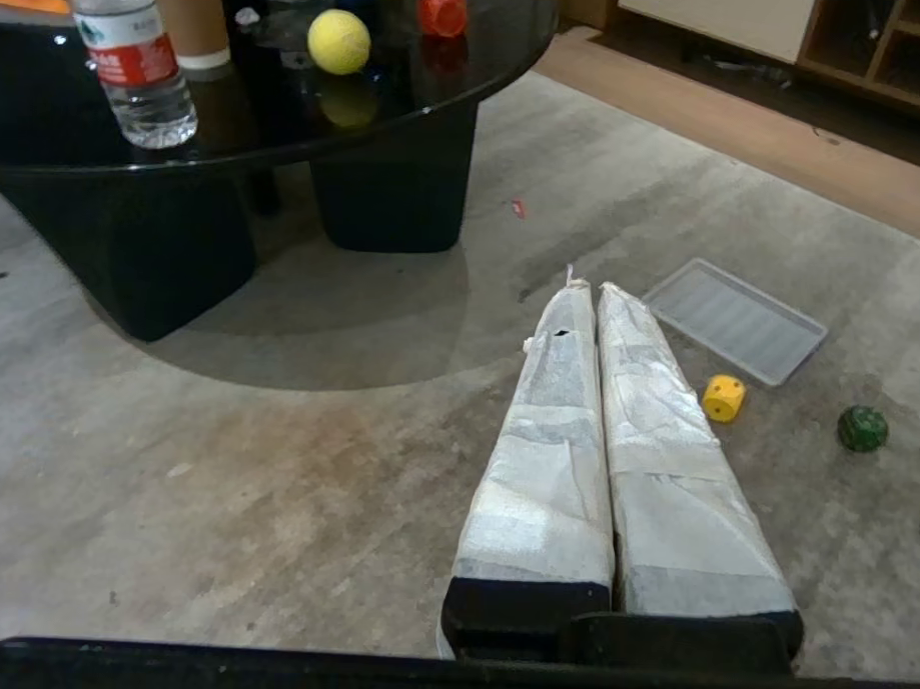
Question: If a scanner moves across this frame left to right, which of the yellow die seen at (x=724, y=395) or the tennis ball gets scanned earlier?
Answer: the tennis ball

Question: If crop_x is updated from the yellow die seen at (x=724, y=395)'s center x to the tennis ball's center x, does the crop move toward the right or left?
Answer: left

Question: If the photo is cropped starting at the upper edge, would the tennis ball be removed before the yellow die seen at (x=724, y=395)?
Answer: yes

